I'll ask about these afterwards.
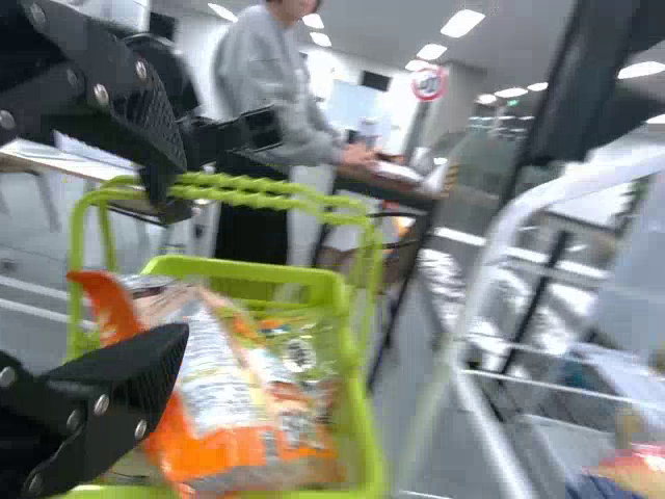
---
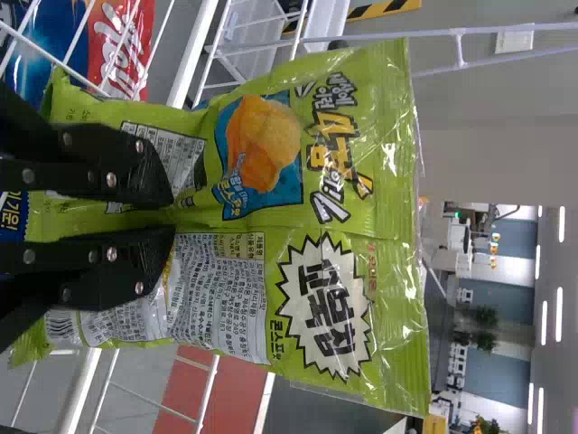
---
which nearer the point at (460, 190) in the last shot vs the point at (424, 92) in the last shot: the point at (424, 92) in the last shot
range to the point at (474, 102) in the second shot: 1.3 metres
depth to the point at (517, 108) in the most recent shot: 1.2 metres
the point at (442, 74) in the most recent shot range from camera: 1.4 metres
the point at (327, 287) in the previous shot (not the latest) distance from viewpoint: 0.6 metres
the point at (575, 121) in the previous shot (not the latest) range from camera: 1.6 metres
